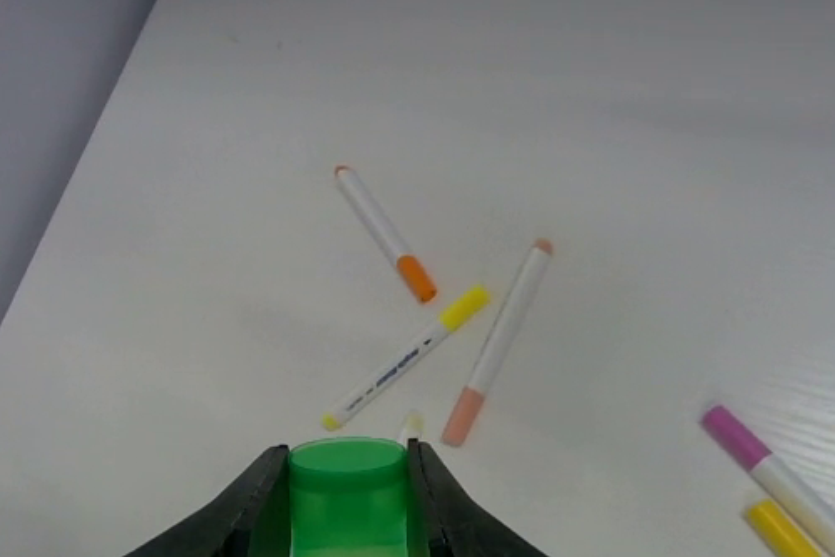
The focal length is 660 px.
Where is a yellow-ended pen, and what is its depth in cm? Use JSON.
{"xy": [476, 296], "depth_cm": 37.2}
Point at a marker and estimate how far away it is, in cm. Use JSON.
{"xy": [521, 296], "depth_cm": 36.2}
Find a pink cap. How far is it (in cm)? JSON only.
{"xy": [725, 429], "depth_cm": 29.7}
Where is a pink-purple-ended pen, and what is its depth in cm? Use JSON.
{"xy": [788, 489], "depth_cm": 27.9}
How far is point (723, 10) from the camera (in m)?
0.36
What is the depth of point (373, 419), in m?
0.39
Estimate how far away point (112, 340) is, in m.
0.51
